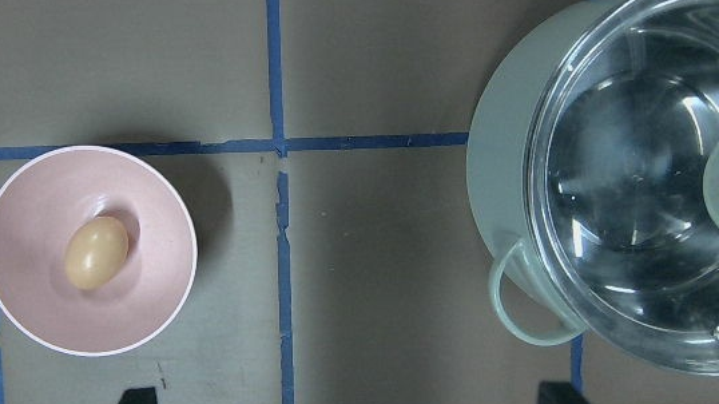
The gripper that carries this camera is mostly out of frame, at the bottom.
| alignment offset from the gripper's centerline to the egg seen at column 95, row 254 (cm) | 16.3 to the left; 3.2 down |
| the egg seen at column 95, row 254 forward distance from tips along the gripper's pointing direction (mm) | 303 |
